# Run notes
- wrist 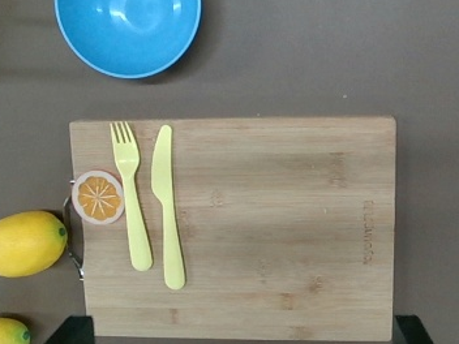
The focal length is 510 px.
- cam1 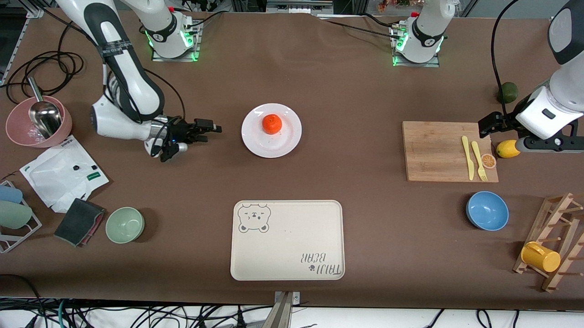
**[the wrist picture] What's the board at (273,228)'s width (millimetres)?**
326 mm

